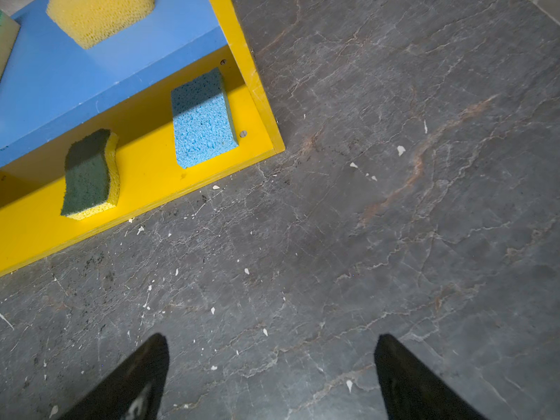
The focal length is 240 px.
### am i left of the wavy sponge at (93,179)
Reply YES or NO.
NO

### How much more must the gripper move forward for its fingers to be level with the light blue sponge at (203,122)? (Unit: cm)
24.7 centimeters

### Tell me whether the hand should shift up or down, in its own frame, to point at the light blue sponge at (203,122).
Up

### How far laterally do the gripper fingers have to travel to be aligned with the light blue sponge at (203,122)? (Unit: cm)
Left by 9.2 centimeters

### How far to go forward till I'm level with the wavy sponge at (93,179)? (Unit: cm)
22.3 centimeters

